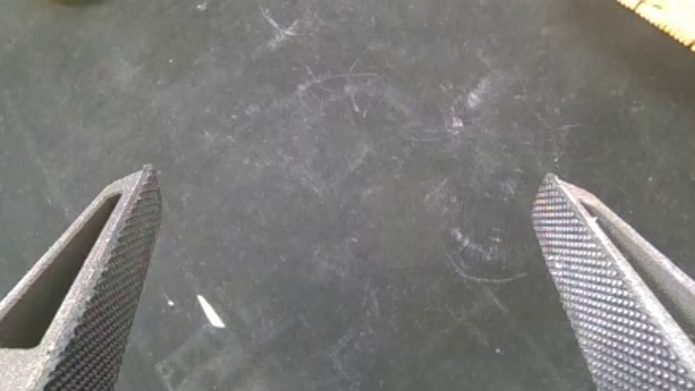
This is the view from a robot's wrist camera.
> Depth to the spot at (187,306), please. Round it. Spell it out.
Twenty-seven centimetres.
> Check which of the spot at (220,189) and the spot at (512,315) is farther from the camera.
The spot at (220,189).
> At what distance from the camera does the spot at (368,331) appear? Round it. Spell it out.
Twenty-five centimetres.
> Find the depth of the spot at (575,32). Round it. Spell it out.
Twenty-eight centimetres.
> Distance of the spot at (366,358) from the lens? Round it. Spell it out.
Twenty-five centimetres.
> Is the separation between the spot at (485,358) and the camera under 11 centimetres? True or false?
False.
